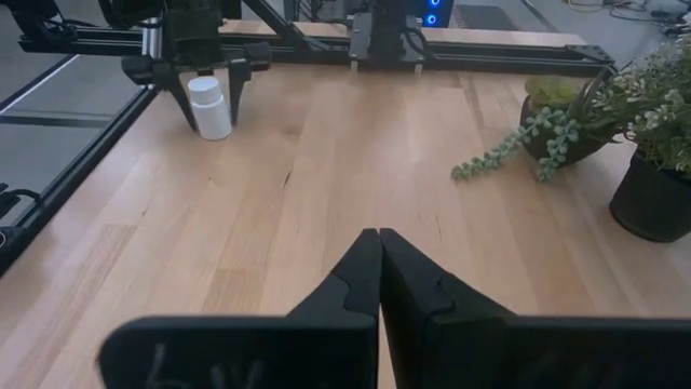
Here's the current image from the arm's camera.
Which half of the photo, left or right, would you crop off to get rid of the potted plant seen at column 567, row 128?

right

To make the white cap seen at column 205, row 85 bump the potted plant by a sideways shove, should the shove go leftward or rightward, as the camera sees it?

rightward

